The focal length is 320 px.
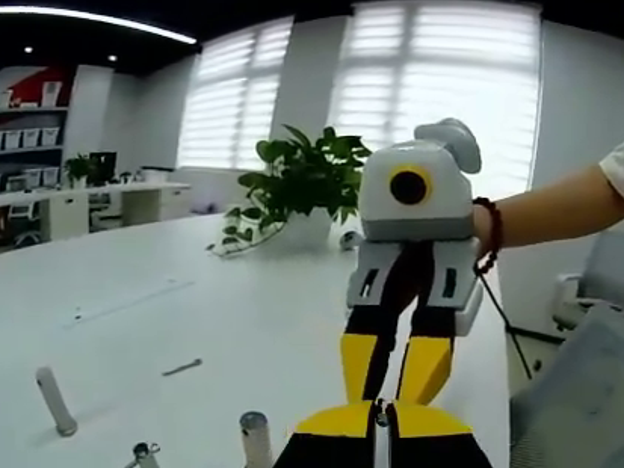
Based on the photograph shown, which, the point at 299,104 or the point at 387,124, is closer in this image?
the point at 387,124

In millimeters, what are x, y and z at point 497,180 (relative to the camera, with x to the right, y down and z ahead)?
(1365, -434, 2088)

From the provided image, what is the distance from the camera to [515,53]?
187.0 cm

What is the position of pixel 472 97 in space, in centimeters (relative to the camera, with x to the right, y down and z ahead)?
(118.6, -110.7, 211.6)

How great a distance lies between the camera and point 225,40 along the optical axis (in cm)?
358.0

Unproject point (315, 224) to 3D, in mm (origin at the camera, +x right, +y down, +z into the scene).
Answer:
(9, -29, 953)

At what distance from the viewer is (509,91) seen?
1.951 meters

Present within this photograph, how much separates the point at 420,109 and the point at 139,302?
2461 millimetres

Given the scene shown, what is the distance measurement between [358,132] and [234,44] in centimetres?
225.4

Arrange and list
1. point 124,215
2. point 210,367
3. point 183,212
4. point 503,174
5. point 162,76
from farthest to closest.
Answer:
1. point 162,76
2. point 124,215
3. point 183,212
4. point 503,174
5. point 210,367

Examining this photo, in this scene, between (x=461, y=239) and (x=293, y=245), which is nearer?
(x=461, y=239)

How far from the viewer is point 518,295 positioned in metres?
2.075

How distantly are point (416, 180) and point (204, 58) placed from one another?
4.669 meters

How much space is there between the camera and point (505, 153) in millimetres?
2034

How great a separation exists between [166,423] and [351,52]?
10.084ft

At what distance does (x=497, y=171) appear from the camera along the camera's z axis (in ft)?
6.824

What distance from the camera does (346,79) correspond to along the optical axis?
2682 millimetres

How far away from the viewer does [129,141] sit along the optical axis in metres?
4.703

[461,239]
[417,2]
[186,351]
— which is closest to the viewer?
[461,239]

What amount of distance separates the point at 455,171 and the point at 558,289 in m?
1.967

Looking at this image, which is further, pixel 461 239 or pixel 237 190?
pixel 237 190

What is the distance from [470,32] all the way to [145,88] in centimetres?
496.0

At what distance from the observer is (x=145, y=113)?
457.1 cm
